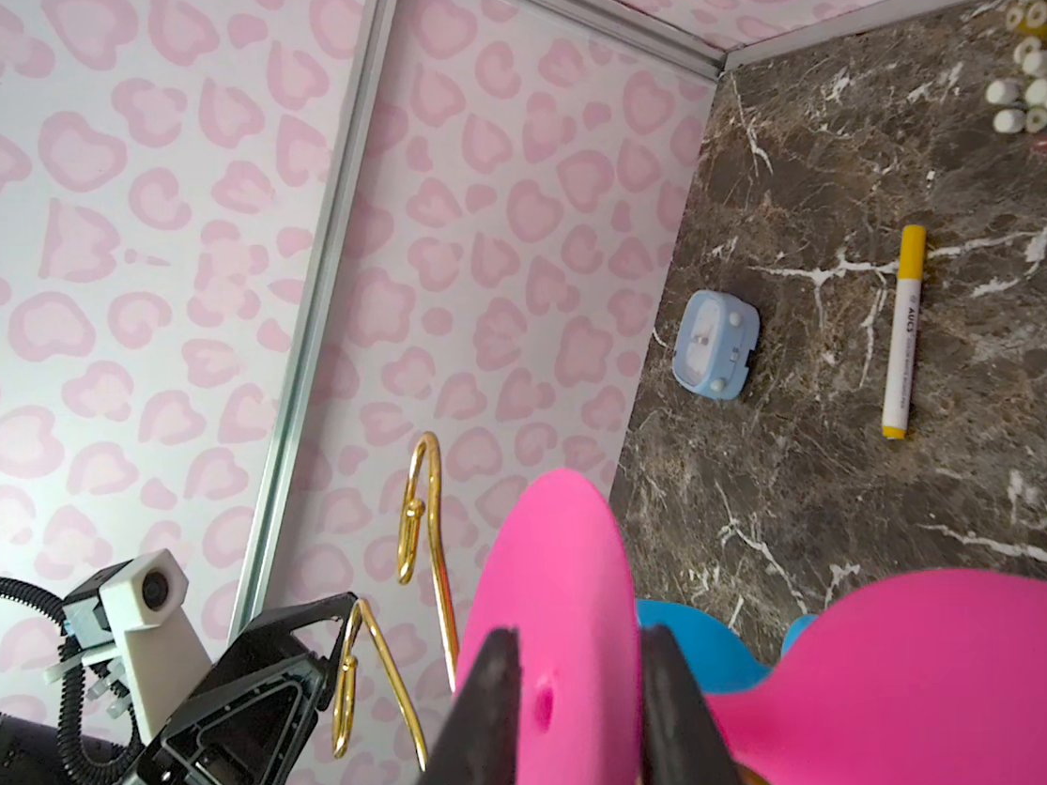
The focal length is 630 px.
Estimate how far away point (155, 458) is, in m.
0.689
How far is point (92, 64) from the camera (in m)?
0.612
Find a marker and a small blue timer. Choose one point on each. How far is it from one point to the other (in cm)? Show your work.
Marker: pixel (907, 304), depth ≈ 43.4 cm
Small blue timer: pixel (719, 328), depth ≈ 56.7 cm
Offset in the image plane ≈ 10.0 cm
Depth offset = 56.7 - 43.4 = 13.3 cm
Straight-line distance = sqrt(offset in the image plane^2 + depth offset^2) = sqrt(10.0^2 + 13.3^2) = 16.6 cm
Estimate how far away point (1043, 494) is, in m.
0.344
